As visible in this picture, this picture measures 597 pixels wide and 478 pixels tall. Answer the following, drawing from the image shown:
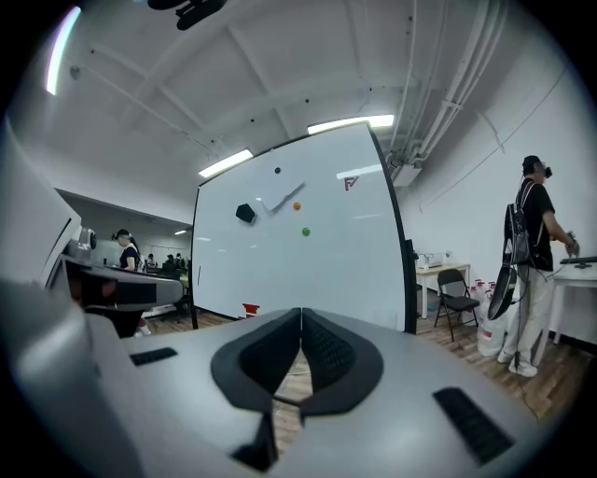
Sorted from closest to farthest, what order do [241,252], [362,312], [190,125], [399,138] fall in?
[362,312], [241,252], [190,125], [399,138]

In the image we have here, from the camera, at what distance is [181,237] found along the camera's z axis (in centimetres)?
493.0

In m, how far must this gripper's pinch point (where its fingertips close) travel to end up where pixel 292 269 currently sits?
0.456

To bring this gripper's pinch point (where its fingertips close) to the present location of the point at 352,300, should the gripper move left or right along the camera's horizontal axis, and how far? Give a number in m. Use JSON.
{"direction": "right", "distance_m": 0.188}

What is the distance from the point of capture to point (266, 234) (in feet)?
2.055

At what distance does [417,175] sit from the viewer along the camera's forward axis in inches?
116.84

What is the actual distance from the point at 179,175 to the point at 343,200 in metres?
4.894

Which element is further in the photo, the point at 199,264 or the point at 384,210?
the point at 199,264

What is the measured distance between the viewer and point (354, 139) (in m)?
0.535

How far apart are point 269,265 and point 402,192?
16.649 ft

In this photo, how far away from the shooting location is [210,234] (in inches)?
30.94

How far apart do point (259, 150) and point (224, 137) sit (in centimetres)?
89.6

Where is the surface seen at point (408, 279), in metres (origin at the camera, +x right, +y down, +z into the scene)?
(0.359, 0.137, 0.395)

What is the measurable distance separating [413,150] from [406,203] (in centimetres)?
204.5

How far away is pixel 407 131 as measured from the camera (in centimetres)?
212.5

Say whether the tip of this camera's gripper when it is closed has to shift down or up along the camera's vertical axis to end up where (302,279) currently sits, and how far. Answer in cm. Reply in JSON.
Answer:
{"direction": "down", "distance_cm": 10.6}

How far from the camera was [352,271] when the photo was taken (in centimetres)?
47.3

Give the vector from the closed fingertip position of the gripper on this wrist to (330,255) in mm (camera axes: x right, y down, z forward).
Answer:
(118, 9, 403)

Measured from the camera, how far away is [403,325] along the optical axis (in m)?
0.376

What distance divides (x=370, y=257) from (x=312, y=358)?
44.0 centimetres

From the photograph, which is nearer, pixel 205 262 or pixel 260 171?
pixel 260 171

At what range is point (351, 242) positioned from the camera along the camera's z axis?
48.9 cm

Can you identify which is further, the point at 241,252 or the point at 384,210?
the point at 241,252

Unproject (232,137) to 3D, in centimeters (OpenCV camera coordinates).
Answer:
(-152.3, -226.8, 259.5)

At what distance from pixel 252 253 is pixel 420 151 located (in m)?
3.396

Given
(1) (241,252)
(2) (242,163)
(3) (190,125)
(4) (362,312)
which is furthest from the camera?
(3) (190,125)

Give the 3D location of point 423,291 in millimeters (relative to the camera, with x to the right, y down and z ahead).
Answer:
(1979, 853, 1757)
